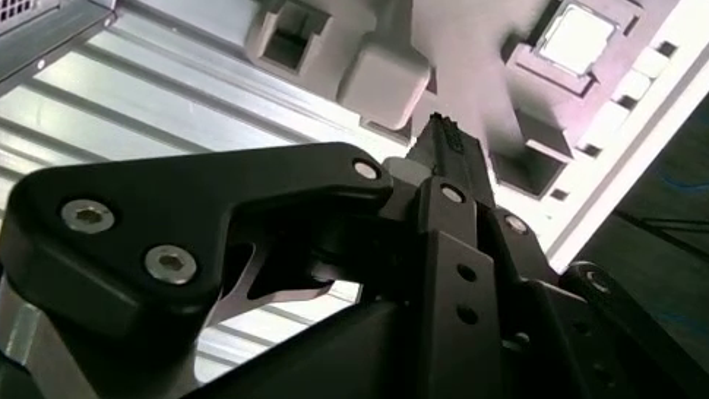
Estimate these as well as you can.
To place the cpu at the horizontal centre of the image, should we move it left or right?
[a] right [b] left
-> [b]
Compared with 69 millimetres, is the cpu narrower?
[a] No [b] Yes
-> [b]
